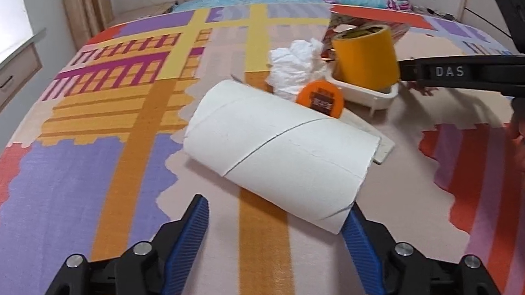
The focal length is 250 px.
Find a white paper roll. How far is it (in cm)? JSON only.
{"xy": [283, 160], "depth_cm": 11.2}
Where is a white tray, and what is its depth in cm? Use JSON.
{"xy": [369, 94], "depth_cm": 16.1}
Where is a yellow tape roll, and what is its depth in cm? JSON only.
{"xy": [365, 58], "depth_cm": 15.8}
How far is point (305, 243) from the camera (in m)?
0.116
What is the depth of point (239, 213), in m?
0.128
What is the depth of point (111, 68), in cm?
24.2
